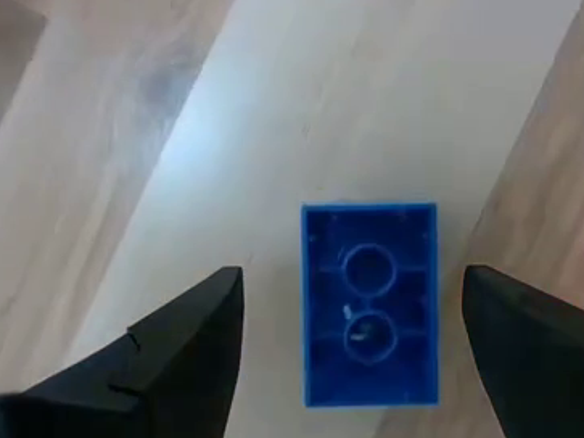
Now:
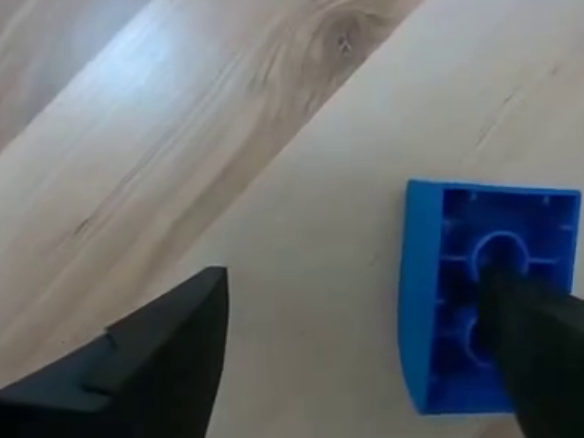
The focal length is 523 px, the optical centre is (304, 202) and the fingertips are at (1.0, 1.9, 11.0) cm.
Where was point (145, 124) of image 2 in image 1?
[29, 216]
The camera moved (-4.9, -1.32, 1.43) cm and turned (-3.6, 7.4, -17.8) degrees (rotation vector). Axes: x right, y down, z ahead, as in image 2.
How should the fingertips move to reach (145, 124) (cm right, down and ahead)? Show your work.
In image 1: (29, 216)
Lens distortion: small
Without the rotation = (29, 216) rotated by (3.6, -7.4, 17.8) degrees = (-50, 80)
Parallax in x = -50 - 145 = -195 px
Pixels from centre = -50 - 304 = -354 px
Depth = (focal length * move right - pixels from centre * move ahead) / parallax = (523 * (-4.9) - (-354) * 1.43) / (-195) = (-2562.7 - (-506.22)) / (-195) = -2056.48 / (-195) = 10.5 cm
Right of the camera = (x - centre x) * depth / focal length = (145 - 304) * 10.5 / 523 = -3.2 cm
Down from the camera = (y - centre y) * depth / focal length = (124 - 202) * 10.5 / 523 = -1.6 cm
Offset = (right, down, depth) - fingertips = (-3.2, -1.6, 10.5) - (1.0, 1.9, 11.0) = (-4.2, -3.5, -0.5) cm
Would the fingertips close on that exact spot? no
